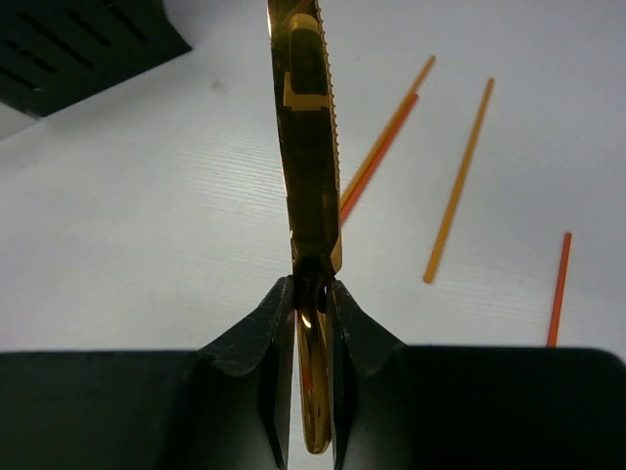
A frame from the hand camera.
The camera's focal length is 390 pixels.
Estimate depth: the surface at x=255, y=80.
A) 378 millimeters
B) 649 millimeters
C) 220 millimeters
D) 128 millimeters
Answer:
A
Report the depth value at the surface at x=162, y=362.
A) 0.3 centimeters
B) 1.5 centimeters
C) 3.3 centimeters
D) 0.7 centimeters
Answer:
C
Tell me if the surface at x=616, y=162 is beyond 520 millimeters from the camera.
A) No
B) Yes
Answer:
A
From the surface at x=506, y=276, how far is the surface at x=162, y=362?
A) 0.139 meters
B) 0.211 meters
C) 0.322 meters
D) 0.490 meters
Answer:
C
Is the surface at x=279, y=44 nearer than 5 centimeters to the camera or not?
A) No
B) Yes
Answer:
A
